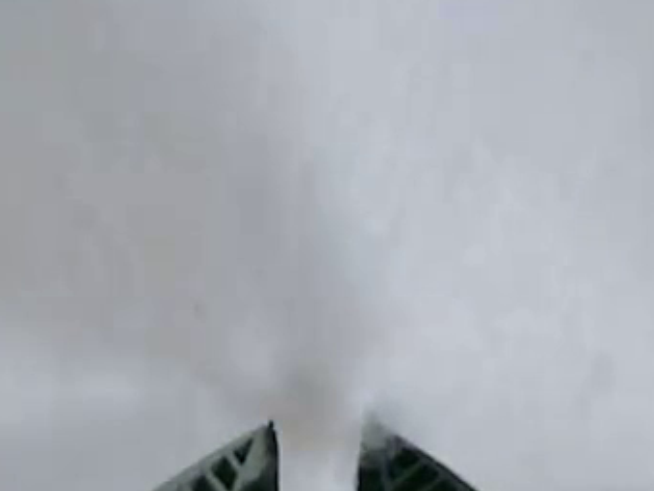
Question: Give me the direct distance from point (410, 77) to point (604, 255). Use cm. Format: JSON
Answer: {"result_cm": 4.1}

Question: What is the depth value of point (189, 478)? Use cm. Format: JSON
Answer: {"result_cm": 11.3}

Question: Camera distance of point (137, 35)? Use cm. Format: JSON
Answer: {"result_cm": 13.1}

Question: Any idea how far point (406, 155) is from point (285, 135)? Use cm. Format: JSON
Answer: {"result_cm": 1.9}

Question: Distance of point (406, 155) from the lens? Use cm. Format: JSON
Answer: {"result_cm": 13.3}

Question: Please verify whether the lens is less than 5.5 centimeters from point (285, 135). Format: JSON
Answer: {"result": false}

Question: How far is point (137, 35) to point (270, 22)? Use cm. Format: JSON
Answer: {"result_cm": 2.0}

